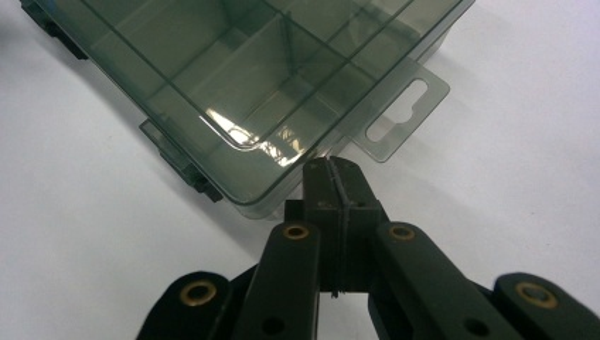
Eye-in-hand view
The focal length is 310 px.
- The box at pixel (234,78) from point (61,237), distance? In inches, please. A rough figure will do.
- About 4 inches, straight-line.
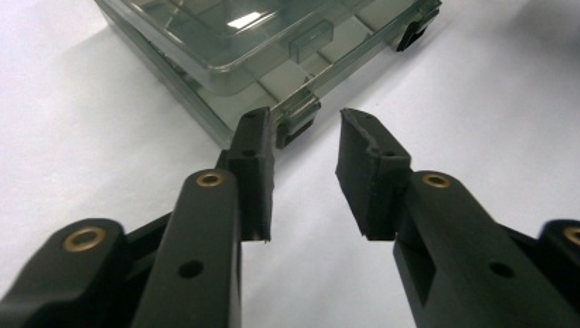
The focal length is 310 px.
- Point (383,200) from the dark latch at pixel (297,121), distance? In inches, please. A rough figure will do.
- About 3 inches, straight-line.
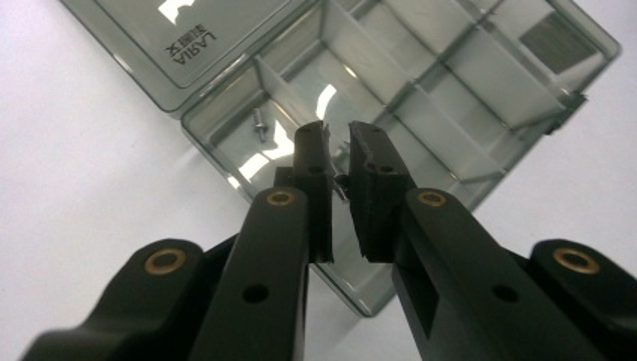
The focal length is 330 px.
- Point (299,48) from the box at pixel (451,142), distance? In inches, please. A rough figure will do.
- About 4 inches, straight-line.
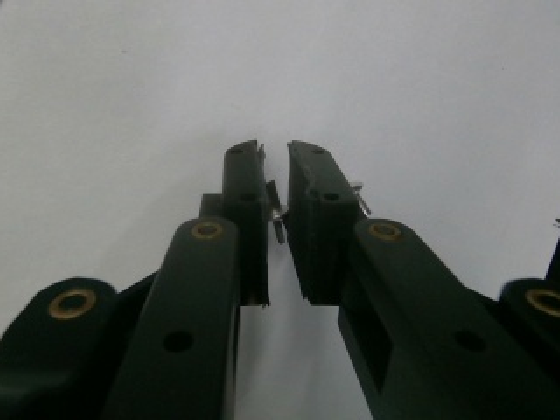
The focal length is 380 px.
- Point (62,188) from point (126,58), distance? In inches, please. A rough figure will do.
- About 2 inches, straight-line.
